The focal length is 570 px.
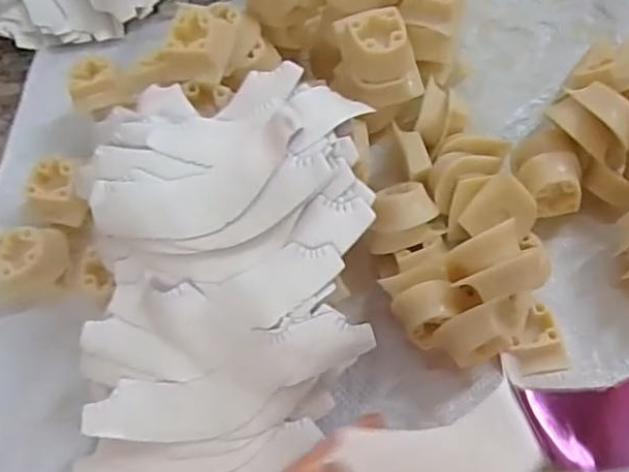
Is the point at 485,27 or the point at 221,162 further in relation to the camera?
the point at 485,27

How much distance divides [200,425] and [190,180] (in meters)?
0.12

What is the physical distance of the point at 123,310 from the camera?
302mm

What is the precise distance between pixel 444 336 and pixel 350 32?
0.575 feet

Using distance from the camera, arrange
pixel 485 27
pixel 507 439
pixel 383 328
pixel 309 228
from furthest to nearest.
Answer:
1. pixel 485 27
2. pixel 383 328
3. pixel 309 228
4. pixel 507 439

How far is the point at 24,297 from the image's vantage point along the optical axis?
0.37m

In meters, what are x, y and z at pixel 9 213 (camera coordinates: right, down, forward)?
(-0.202, -0.015, 0.413)

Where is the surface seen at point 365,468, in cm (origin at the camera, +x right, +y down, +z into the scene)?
(2.0, 8.7, 21.3)

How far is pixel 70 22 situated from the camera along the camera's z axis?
462mm

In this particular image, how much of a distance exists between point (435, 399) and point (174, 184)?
0.18m

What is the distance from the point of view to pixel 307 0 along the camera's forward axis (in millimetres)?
381

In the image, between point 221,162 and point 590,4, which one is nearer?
point 221,162

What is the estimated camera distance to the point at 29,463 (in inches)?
13.15

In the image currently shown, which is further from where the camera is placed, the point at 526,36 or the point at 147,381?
the point at 526,36

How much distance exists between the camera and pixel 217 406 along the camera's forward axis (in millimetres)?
293

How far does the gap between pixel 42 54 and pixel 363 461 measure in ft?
1.32

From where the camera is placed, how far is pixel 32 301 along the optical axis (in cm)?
37.1

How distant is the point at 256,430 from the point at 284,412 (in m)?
0.02

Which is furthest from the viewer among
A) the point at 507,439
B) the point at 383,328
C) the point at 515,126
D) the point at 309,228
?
the point at 515,126

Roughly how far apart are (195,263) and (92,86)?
18.1 cm

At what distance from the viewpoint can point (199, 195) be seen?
0.29 m

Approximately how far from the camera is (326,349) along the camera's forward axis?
10.94 inches

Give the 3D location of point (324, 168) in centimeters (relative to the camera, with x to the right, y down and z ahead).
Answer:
(0.6, -3.2, 27.6)
